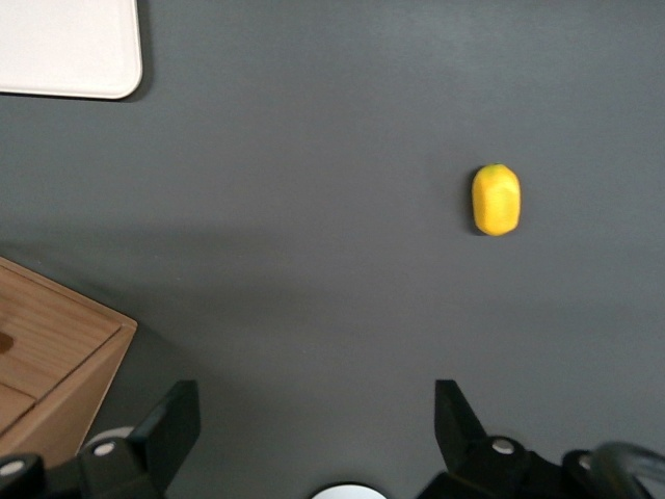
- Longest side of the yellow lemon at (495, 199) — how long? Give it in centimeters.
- About 8.0 centimeters
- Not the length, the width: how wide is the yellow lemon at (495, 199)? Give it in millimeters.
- About 53 millimeters
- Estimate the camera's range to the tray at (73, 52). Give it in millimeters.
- About 420 millimeters
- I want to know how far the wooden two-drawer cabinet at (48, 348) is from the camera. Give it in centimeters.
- About 41.2 centimeters
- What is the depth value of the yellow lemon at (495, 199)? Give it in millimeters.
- About 434 millimeters
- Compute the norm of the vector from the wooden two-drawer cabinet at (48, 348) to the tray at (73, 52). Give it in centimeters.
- About 31.3 centimeters
